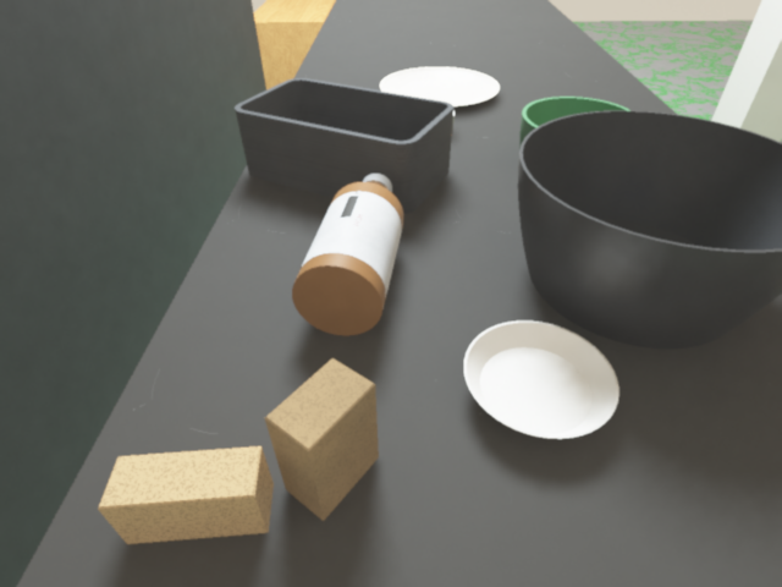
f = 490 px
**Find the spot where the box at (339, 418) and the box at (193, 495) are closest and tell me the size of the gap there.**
0.3 in

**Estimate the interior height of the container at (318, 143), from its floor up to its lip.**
2.7 in

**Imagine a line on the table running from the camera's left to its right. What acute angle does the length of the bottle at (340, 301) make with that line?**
82 deg

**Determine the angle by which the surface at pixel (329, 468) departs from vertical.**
0 deg

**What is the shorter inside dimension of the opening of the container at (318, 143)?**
4.4 in

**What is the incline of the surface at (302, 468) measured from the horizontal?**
90 deg

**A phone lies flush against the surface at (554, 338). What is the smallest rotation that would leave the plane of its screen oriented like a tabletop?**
54 deg

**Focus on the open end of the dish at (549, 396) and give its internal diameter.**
3.7 in

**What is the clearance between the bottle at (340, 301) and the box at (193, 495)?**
4.8 in

